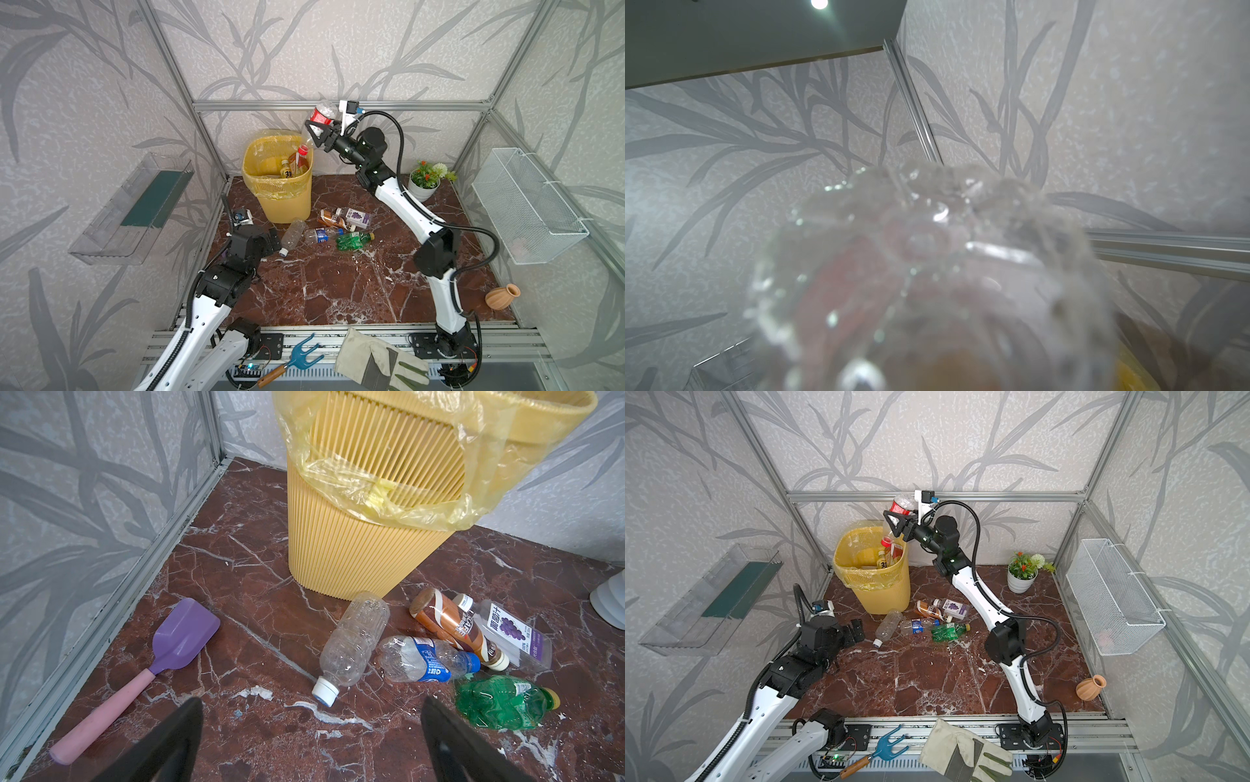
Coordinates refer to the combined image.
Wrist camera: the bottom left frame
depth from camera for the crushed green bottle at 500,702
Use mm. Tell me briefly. About 302 mm from the camera.
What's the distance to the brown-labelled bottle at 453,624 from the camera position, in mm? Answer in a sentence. It's roughly 345 mm from the lens.
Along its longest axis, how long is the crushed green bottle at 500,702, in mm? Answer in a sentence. It's about 164 mm long.
